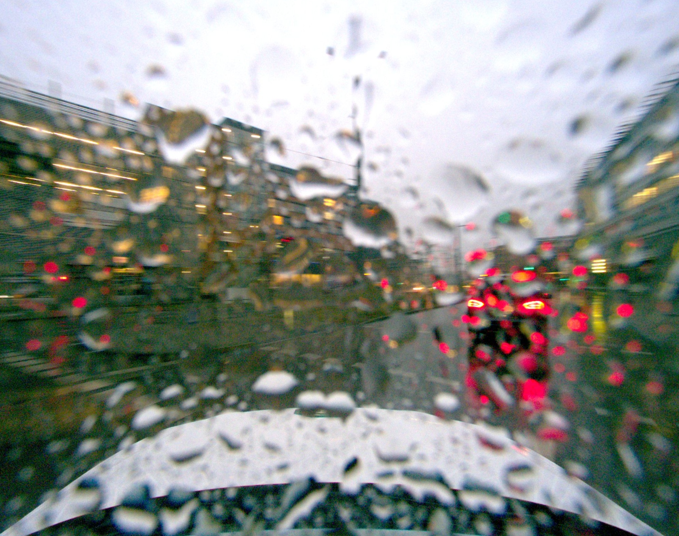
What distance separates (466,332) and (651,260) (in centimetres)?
5658

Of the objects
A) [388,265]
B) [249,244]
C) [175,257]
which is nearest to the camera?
[249,244]

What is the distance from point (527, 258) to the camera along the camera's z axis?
8.02m

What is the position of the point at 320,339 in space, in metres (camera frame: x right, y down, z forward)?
(-0.56, 1.97, 9.06)

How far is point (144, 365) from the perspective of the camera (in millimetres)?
6516

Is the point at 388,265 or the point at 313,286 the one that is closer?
the point at 313,286

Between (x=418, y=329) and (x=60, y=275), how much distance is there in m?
42.6

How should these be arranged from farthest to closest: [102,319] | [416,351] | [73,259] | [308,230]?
[308,230] > [73,259] > [102,319] > [416,351]

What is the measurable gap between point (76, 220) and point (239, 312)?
40.8 meters

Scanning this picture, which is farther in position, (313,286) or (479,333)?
(313,286)

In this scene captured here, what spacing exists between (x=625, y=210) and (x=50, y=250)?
79.3 metres

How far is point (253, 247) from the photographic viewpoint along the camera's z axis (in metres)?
13.9

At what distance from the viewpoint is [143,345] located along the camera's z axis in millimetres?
7335

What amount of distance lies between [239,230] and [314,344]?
733cm

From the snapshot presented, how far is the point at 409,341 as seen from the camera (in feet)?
29.4

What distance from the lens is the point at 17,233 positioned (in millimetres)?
32832

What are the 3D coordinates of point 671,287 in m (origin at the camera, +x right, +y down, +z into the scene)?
(38.37, 2.36, 41.01)

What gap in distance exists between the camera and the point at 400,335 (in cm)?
976

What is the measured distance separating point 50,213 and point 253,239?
35.8m

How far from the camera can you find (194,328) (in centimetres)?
772

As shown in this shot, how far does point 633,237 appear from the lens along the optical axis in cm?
5411

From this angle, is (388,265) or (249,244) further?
(388,265)

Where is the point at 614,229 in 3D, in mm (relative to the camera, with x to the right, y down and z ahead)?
(43064, -5773, 55422)
